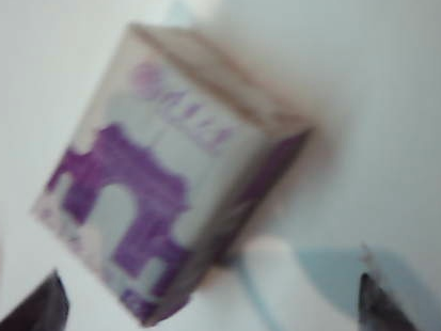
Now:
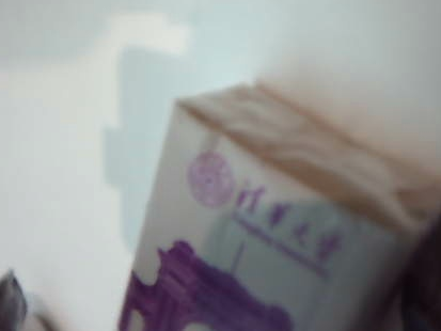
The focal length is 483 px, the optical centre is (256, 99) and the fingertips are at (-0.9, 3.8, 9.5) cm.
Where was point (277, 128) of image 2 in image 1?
[202, 59]
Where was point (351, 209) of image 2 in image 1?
[241, 113]
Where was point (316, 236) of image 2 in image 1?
[214, 129]
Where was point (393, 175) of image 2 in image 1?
[276, 105]
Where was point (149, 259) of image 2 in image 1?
[86, 135]
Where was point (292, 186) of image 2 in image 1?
[204, 93]
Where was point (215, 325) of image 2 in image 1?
[130, 185]
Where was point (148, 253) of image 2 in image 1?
[87, 130]
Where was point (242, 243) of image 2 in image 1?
[162, 129]
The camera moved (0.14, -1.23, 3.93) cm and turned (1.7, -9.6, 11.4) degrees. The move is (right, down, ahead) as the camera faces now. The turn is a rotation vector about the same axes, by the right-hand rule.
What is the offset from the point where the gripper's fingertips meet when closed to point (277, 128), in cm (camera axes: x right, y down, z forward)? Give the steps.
Match in image 1: (202, 59)
Lens distortion: small
With the camera's turn undone = (202, 59) rotated by (-1.7, 9.6, -11.4) degrees = (277, 77)
Parallax in y = 77 − 128 = -51 px
Pixels from centre = 77 − 99 = -22 px
Depth = (focal length × move down − pixels from centre × move ahead) / parallax = (483 × (-1.23) − (-22) × 3.93) / (-51) = (-594.09 − (-86.46)) / (-51) = -507.63 / (-51) = 10.0 cm
Right of the camera = (x − centre x) × depth / focal length = (277 − 256) × 10.0 / 483 = 0.4 cm
Down from the camera = (y − centre y) × depth / focal length = (128 − 99) × 10.0 / 483 = 0.6 cm
Offset = (right, down, depth) − fingertips = (0.4, 0.6, 10.0) − (-0.9, 3.8, 9.5) = (1.3, -3.2, 0.5) cm
If I closed now, would that point be between the fingertips? no
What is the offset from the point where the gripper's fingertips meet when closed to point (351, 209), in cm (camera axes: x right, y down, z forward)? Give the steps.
Match in image 1: (241, 113)
Lens distortion: small
With the camera's turn undone = (241, 113) rotated by (-1.7, 9.6, -11.4) degrees = (326, 122)
Parallax in y = 122 − 209 = -87 px
Pixels from centre = 122 − 99 = 23 px
Depth = (focal length × move down − pixels from centre × move ahead) / parallax = (483 × (-1.23) − 23 × 3.93) / (-87) = (-594.09 − 90.39) / (-87) = -684.48 / (-87) = 7.9 cm
Right of the camera = (x − centre x) × depth / focal length = (351 − 256) × 7.9 / 483 = 1.6 cm
Down from the camera = (y − centre y) × depth / focal length = (209 − 99) × 7.9 / 483 = 1.8 cm
Offset = (right, down, depth) − fingertips = (1.6, 1.8, 7.9) − (-0.9, 3.8, 9.5) = (2.5, -2.0, -1.6) cm
If I closed now, would that point be between the fingertips? no
